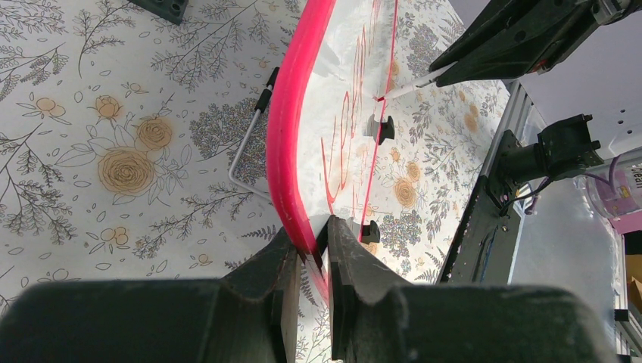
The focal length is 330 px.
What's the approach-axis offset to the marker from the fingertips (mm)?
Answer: Roughly 192 mm.
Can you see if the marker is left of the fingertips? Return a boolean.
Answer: False
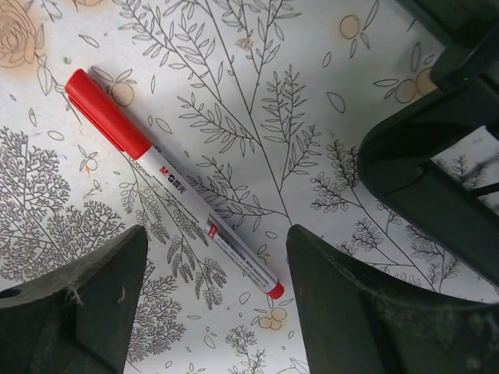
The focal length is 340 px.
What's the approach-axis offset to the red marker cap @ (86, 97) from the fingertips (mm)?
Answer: Roughly 35 mm.
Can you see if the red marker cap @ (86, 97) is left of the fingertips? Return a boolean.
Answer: True
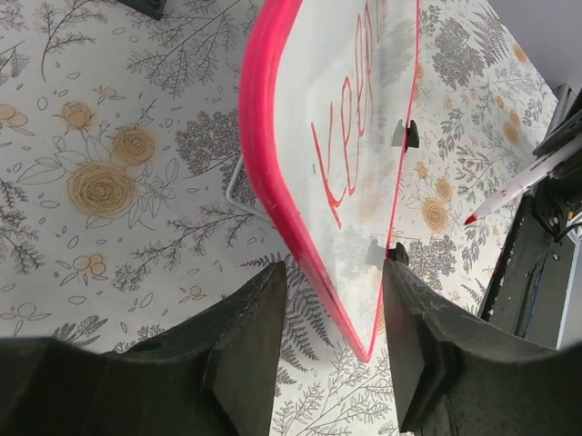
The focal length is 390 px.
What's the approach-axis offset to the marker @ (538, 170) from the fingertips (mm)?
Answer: Roughly 74 mm.
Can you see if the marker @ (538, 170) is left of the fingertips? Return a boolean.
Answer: False
